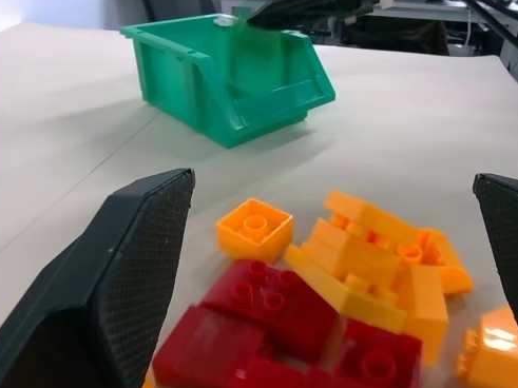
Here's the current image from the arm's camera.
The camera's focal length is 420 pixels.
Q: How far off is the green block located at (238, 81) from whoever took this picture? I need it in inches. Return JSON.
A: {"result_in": 18.0}
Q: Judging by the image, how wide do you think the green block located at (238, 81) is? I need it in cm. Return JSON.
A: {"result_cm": 17.8}
